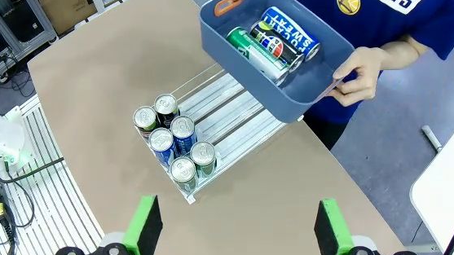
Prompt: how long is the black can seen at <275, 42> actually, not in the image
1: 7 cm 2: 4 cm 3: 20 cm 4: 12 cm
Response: 4

